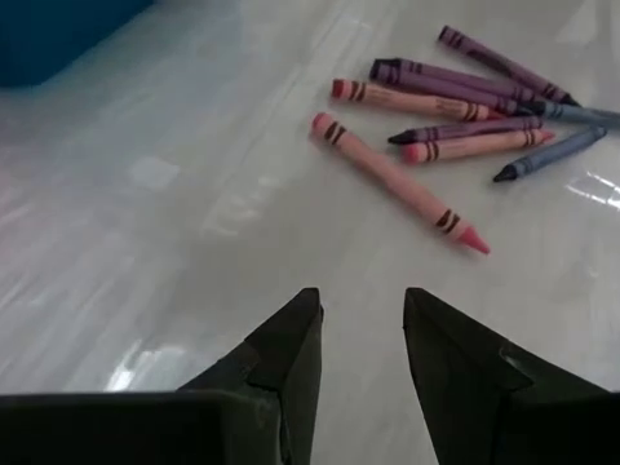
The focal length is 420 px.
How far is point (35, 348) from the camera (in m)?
0.116
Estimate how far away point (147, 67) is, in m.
0.174
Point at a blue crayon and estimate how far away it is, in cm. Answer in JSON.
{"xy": [583, 140], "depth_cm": 22.5}
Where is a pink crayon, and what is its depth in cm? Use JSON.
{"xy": [373, 162], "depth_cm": 17.7}
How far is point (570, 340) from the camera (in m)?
0.162
